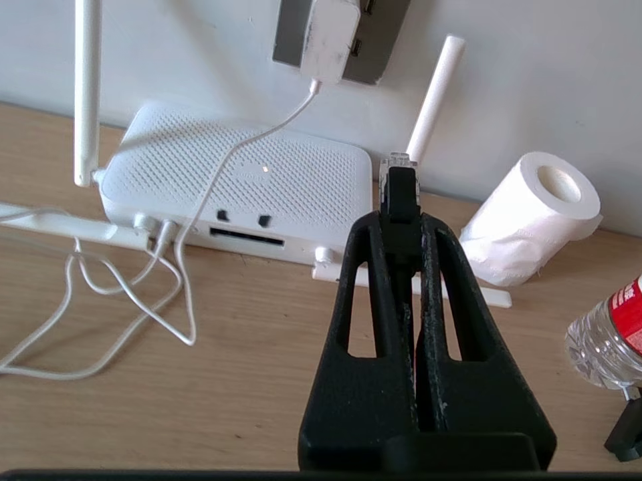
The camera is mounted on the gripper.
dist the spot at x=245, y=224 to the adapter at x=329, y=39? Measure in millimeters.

Just about 149 millimeters.

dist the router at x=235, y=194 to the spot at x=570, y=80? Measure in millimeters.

Just about 290 millimeters.

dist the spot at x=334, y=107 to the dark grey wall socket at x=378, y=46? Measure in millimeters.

Just about 67 millimeters.

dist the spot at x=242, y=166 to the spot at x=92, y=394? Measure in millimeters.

Just about 202 millimeters.

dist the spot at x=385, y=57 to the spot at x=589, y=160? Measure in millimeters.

Just about 232 millimeters.

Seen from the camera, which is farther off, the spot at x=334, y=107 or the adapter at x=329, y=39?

The spot at x=334, y=107 is deeper.

